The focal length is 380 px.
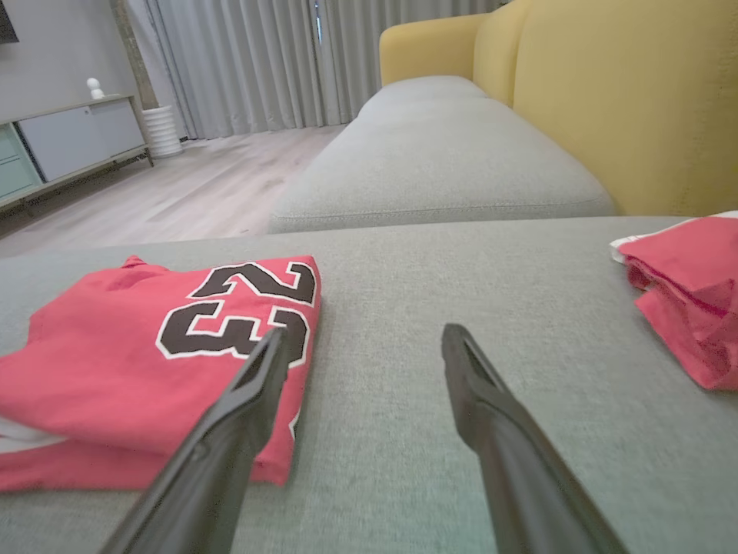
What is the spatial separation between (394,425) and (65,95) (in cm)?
332.3

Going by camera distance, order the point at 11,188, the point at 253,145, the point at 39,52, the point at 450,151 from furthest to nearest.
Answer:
1. the point at 253,145
2. the point at 39,52
3. the point at 11,188
4. the point at 450,151

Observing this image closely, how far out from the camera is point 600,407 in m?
0.181

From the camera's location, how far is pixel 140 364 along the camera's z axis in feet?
0.626

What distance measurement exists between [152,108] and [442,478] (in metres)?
3.667

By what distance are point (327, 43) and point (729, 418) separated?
372.5 cm

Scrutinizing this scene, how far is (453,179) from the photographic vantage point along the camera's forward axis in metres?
0.599

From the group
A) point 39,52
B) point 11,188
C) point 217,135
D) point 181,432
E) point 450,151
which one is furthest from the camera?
point 217,135

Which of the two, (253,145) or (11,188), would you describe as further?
(253,145)

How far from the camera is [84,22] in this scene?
2640 millimetres

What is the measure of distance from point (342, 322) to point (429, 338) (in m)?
0.059

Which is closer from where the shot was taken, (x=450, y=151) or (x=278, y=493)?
(x=278, y=493)

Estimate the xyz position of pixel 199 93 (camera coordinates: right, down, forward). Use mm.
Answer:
(-1569, -1694, 3576)

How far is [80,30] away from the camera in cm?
260.2

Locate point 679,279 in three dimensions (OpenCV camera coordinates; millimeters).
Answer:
(169, 1, 205)

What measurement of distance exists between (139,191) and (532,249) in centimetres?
246.8

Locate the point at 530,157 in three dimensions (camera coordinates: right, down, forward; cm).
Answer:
(27.2, -20.0, 65.6)

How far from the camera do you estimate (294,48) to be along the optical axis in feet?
10.883

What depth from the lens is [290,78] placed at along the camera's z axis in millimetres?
3431

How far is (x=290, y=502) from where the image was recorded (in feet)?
0.505

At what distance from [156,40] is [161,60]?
0.155 meters

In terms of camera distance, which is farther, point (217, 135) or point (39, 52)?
point (217, 135)

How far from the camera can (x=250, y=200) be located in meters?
1.835
